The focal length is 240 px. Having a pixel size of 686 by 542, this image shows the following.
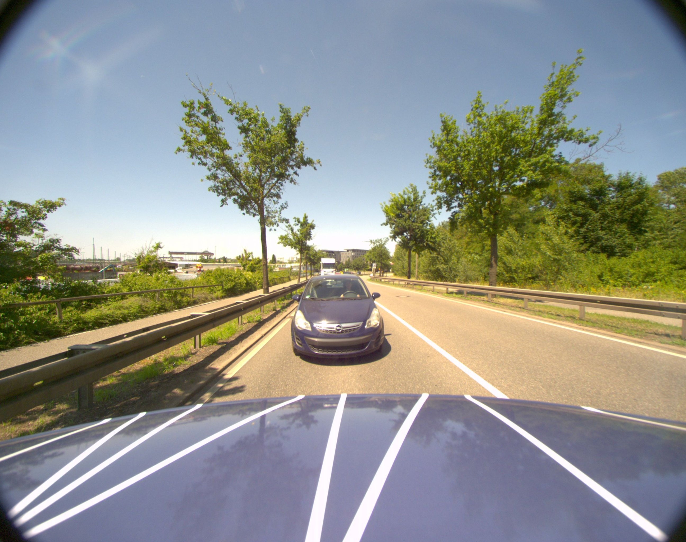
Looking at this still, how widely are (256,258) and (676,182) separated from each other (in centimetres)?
5248

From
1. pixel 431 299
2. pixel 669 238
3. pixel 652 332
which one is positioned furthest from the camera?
pixel 669 238

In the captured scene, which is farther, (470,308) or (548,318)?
(470,308)

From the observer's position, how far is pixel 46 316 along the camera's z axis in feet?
19.1

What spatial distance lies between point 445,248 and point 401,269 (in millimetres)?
17818

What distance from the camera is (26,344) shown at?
4.87 m

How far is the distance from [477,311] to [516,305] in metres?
2.47

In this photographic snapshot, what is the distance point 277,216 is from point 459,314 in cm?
858

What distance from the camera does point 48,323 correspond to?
5614mm

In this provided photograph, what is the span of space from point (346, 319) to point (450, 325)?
4261mm

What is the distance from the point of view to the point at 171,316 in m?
8.59

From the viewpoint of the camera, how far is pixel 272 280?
25986 millimetres

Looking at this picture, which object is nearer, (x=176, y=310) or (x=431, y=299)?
(x=176, y=310)

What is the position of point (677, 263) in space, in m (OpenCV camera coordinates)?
(21.46, -0.65, 15.52)

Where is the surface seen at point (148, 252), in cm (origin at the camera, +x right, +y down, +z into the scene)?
(-1324, -141, 1630)

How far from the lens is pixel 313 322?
4070 mm

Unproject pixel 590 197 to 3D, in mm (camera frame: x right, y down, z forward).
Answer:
(23147, -7113, 22638)

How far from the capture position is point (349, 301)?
513 cm

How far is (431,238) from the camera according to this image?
2200 cm

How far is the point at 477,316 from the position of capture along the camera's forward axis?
8.29 meters

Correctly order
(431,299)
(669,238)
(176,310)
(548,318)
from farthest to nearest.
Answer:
1. (669,238)
2. (431,299)
3. (176,310)
4. (548,318)

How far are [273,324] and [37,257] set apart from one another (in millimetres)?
7213

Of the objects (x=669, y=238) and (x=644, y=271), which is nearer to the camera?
(x=644, y=271)
